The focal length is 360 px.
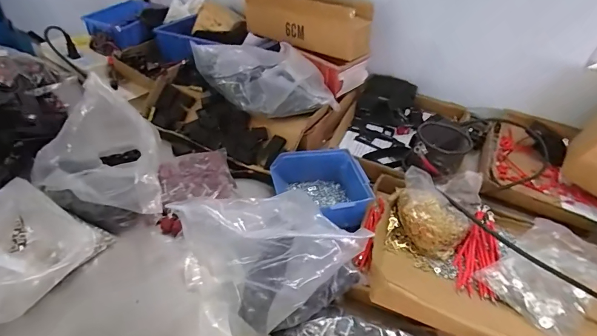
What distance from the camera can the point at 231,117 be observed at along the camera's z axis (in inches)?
26.31

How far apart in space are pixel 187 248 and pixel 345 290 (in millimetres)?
215

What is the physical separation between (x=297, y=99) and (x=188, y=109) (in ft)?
0.727

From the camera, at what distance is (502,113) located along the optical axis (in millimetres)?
782

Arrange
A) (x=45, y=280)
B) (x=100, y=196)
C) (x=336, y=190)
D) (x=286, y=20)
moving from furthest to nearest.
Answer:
(x=286, y=20)
(x=336, y=190)
(x=100, y=196)
(x=45, y=280)

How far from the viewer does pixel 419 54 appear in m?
1.001

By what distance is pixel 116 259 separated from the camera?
49.6cm

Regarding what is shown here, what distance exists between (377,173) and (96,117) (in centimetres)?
44.6

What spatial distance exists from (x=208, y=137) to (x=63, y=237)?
287 mm

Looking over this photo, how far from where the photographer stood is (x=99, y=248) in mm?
489

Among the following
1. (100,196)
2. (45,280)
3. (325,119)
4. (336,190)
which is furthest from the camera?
(325,119)

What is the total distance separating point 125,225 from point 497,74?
97.2 centimetres

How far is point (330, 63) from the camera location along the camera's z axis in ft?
2.351

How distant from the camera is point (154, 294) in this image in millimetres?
456

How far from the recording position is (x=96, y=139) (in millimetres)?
541

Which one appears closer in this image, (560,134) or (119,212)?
(119,212)

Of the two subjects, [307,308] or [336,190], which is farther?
[336,190]

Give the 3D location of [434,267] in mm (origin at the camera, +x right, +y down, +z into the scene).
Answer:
(187, 137, 507)

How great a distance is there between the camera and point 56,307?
1.462 feet

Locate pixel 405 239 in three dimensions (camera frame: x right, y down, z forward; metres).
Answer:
(0.157, 0.105, 0.540)

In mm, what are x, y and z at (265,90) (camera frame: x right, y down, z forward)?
(-58, -135, 635)

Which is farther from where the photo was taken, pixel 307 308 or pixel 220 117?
pixel 220 117

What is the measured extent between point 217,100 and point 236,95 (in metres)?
0.042
